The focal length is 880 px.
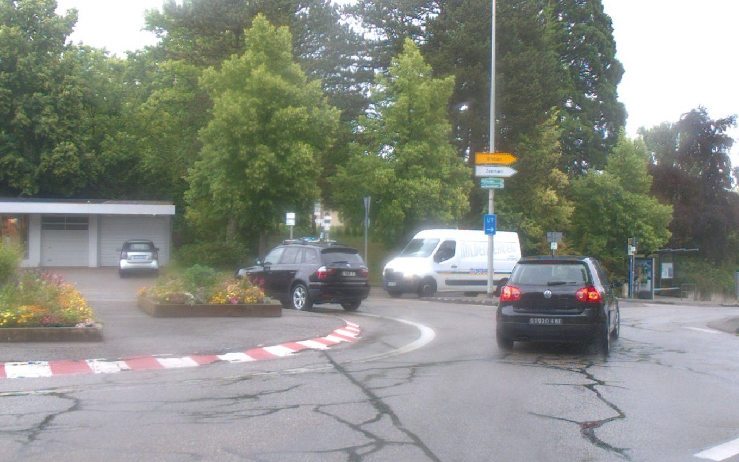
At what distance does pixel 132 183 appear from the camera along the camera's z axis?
59622 millimetres

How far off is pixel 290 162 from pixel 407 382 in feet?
86.3

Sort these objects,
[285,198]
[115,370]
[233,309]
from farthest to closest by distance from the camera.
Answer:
[285,198] > [233,309] > [115,370]

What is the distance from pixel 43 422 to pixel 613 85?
5834 cm

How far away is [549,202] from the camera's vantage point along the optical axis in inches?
1743

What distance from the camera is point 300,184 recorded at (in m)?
37.1

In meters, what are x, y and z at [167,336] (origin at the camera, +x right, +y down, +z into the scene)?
(-3.12, 1.55, 13.59)

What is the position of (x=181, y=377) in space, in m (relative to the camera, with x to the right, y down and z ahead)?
(-2.21, 1.65, 10.36)

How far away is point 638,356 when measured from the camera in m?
13.1

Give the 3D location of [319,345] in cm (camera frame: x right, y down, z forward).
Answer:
(-79, 171, 1378)

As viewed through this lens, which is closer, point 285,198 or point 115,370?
point 115,370

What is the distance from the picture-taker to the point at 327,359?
486 inches

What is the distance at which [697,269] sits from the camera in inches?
2221

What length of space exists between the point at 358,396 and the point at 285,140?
28.1 metres

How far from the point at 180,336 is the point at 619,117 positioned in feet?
167

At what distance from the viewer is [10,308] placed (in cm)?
1286

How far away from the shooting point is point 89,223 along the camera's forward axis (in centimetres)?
4480

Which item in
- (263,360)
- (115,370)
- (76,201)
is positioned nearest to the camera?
(115,370)

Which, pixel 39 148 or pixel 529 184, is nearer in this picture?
pixel 529 184

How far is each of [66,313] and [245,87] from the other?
26117mm

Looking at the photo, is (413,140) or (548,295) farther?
(413,140)

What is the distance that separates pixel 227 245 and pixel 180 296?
24624mm

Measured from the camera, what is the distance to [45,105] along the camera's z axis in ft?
186
